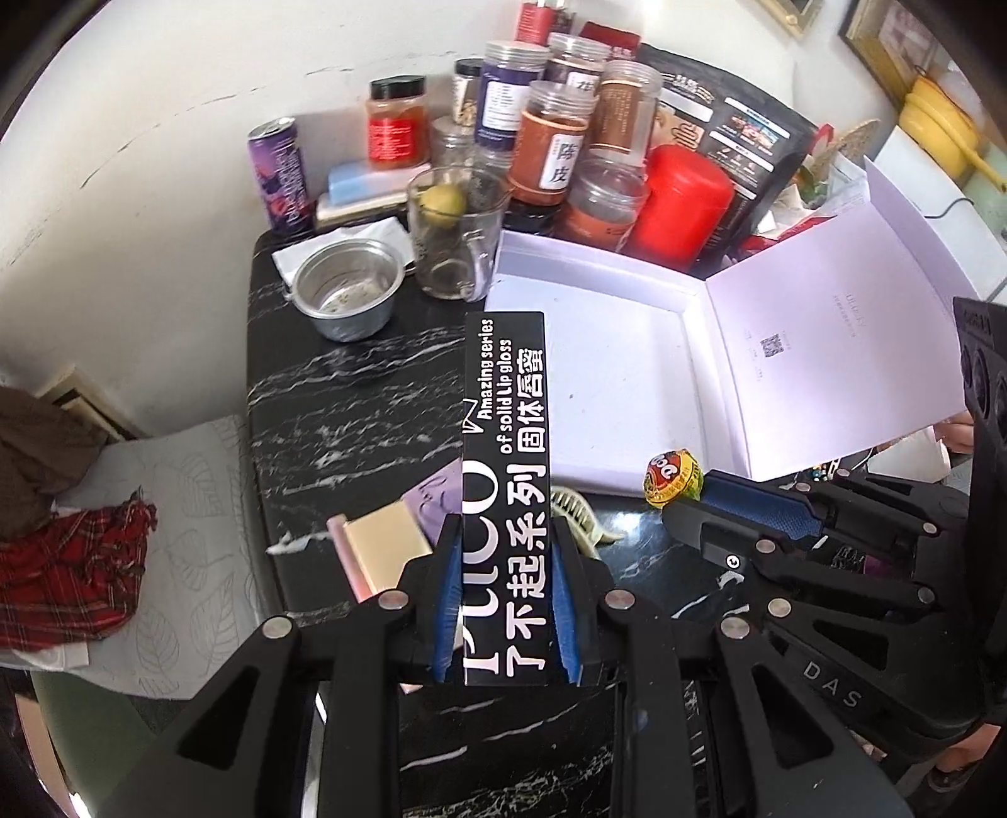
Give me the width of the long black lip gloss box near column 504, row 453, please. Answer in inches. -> 1.0in
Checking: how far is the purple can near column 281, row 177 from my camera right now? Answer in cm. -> Maybe 30.3cm.
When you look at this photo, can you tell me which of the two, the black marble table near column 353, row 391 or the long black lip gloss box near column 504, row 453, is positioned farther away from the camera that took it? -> The black marble table is the farther one.
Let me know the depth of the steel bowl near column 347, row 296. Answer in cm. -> About 34.3cm.
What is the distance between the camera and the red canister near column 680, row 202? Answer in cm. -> Maybe 31.9cm.
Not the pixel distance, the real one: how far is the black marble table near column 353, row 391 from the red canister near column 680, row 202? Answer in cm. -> The distance is about 36.7cm.
